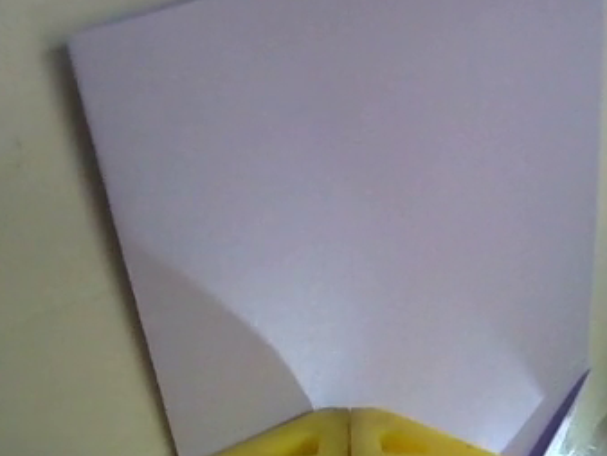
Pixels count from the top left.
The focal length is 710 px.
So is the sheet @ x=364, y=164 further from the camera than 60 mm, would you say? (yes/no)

yes

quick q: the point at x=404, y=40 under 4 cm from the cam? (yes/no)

no

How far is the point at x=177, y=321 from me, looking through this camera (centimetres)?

7.3 cm

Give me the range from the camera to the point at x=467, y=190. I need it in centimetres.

10.5 cm

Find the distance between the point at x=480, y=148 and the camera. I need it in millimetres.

104 mm

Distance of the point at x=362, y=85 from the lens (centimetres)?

8.3 cm

